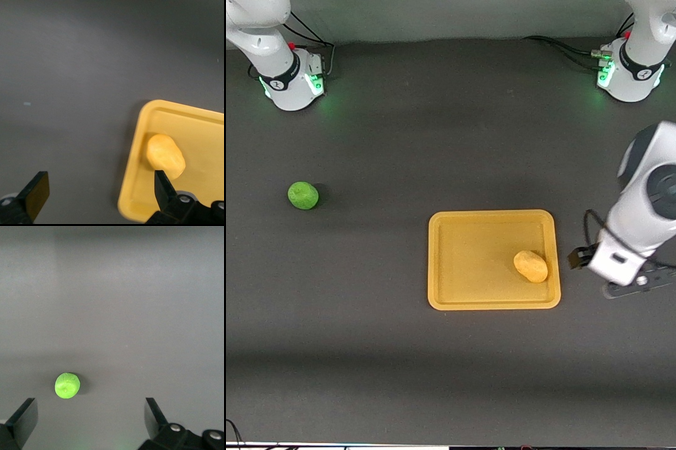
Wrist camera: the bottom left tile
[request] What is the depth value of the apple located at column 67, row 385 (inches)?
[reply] 21 inches.
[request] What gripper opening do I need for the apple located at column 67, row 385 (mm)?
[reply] 78 millimeters.
